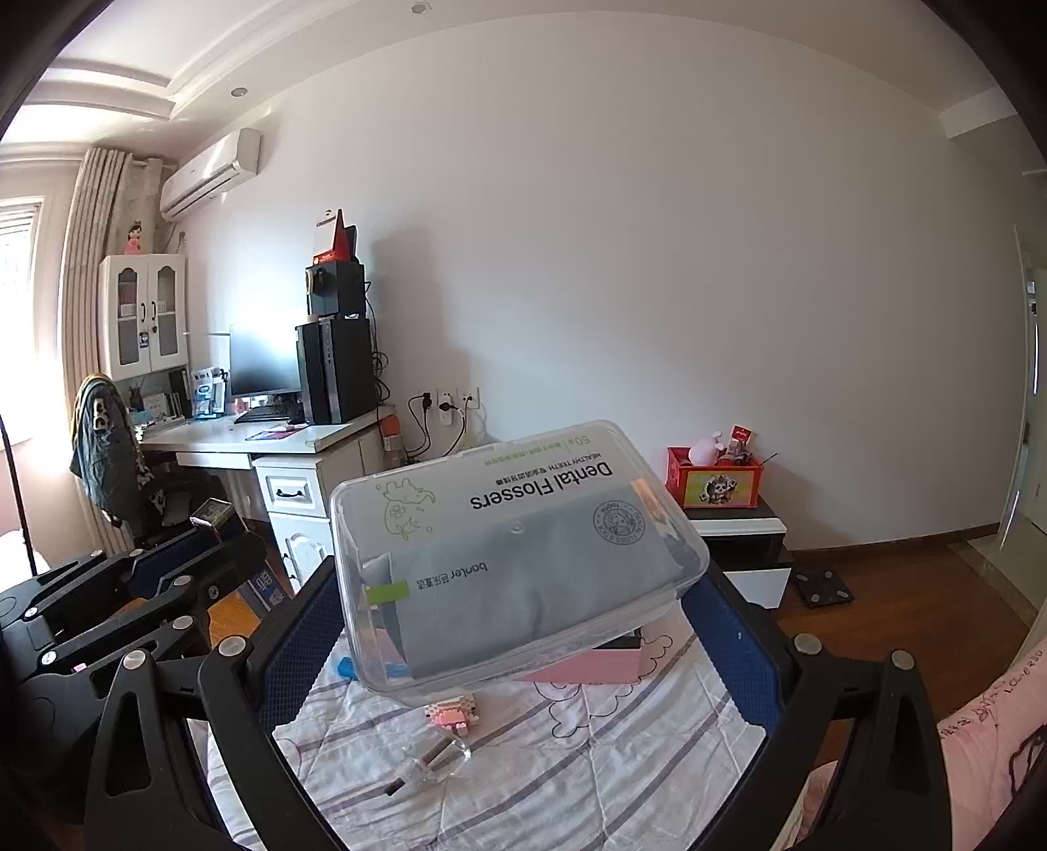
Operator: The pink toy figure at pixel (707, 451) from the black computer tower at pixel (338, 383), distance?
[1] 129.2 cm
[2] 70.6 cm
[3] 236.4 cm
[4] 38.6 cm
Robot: [1]
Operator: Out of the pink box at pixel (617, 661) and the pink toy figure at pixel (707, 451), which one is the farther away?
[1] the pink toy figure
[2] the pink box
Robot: [1]
